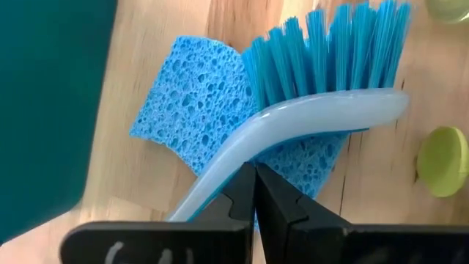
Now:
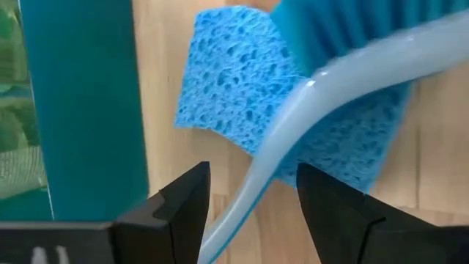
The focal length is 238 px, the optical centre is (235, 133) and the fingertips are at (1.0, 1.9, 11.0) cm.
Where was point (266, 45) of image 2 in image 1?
[233, 81]
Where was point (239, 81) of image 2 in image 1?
[203, 106]
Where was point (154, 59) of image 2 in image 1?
[125, 64]
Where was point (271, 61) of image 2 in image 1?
[235, 95]
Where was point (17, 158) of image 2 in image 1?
out of view
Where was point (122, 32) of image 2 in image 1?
[99, 31]
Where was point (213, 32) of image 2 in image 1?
[189, 57]
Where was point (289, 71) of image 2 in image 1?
[249, 108]
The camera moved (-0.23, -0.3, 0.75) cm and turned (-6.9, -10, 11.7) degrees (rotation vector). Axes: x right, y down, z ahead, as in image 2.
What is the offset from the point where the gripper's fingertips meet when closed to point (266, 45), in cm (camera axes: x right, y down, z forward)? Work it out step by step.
In image 1: (233, 81)
Lens distortion: small
With the camera's turn undone = (233, 81) rotated by (6.9, 10, -11.7) degrees = (261, 47)
Parallax in x = 261 − 266 = -5 px, too small to triangulate
Depth by eye ≈ 10.8 cm
Right of the camera = (x − centre x) × depth ÷ focal length = (266 − 235) × 10.8 ÷ 238 = 1.4 cm
Down from the camera = (y − centre y) × depth ÷ focal length = (45 − 133) × 10.8 ÷ 238 = -4.0 cm
From the fingertips = (right, down, depth) − fingertips = (1.4, -4.0, 10.8) − (1.0, 1.9, 11.0) = (0.4, -5.9, -0.2) cm
Between the fingers? no
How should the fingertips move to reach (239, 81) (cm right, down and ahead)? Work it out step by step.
In image 1: (203, 106)
Lens distortion: small
With the camera's turn undone = (203, 106) rotated by (6.9, 10, -11.7) degrees = (236, 80)
Parallax in x = 236 − 239 = -3 px, too small to triangulate
Depth by eye ≈ 11.6 cm
Right of the camera = (x − centre x) × depth ÷ focal length = (239 − 235) × 11.6 ÷ 238 = 0.2 cm
Down from the camera = (y − centre y) × depth ÷ focal length = (81 − 133) × 11.6 ÷ 238 = -2.5 cm
From the fingertips = (right, down, depth) − fingertips = (0.2, -2.5, 11.6) − (1.0, 1.9, 11.0) = (-0.8, -4.4, 0.6) cm
Between the fingers? no
